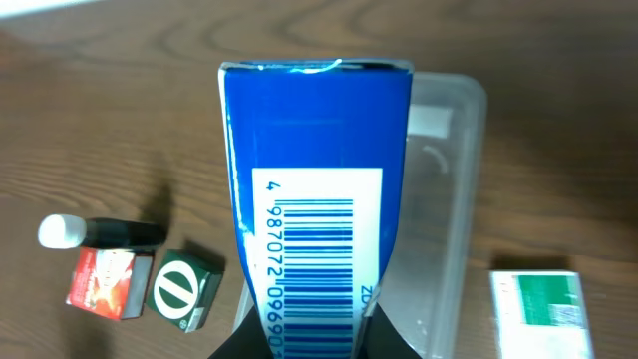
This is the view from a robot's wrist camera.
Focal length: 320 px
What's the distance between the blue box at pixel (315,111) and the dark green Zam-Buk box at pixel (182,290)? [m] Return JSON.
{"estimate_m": 0.321}

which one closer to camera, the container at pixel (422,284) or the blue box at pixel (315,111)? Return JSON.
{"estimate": "blue box"}

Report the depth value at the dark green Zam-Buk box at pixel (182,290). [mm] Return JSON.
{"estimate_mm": 325}

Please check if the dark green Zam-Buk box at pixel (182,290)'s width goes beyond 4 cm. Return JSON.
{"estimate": true}

